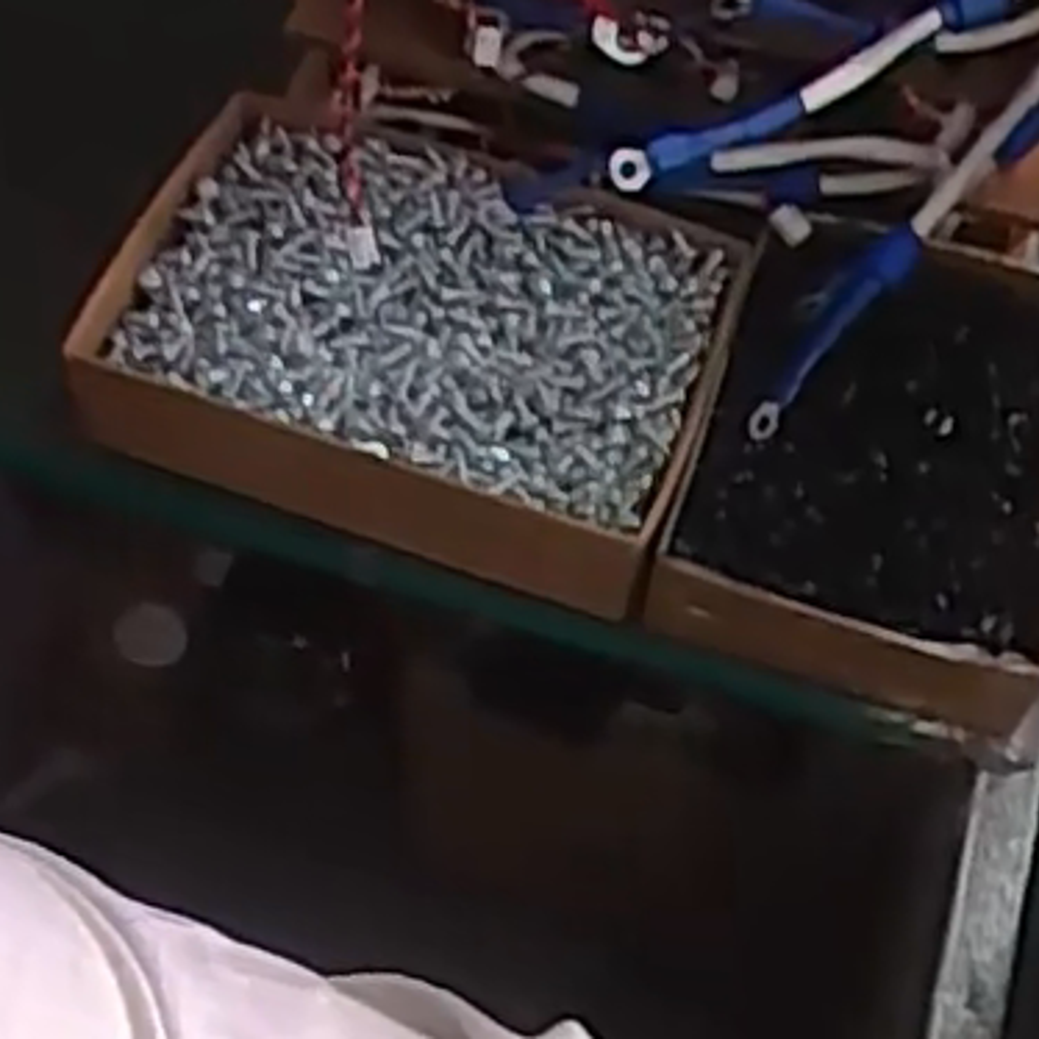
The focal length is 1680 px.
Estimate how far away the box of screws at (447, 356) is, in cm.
61.0
